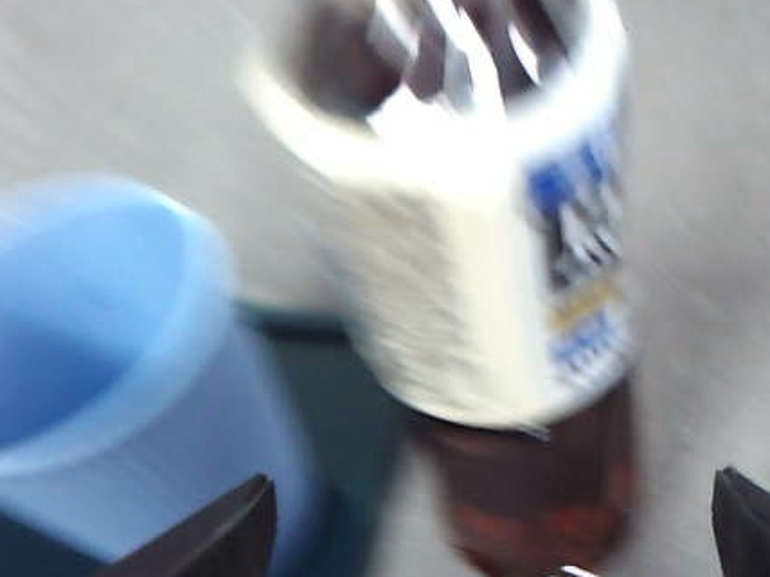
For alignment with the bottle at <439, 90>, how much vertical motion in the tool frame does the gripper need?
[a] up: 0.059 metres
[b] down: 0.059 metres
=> a
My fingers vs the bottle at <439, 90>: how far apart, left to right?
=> left: 0.008 metres
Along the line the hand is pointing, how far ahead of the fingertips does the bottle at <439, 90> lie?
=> 0.011 metres
